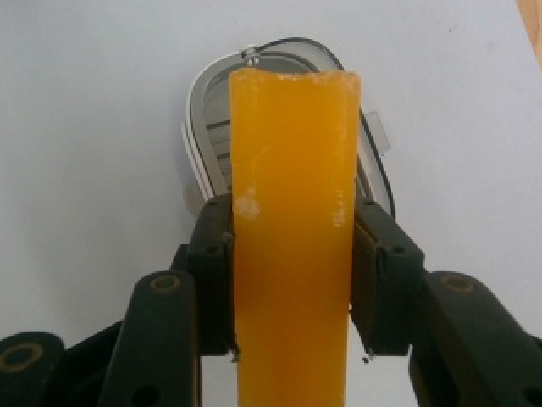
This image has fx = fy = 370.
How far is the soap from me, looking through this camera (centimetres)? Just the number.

8.2

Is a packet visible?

no

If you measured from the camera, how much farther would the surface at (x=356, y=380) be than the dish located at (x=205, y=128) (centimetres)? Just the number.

5.6

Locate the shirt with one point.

no shirt in this image

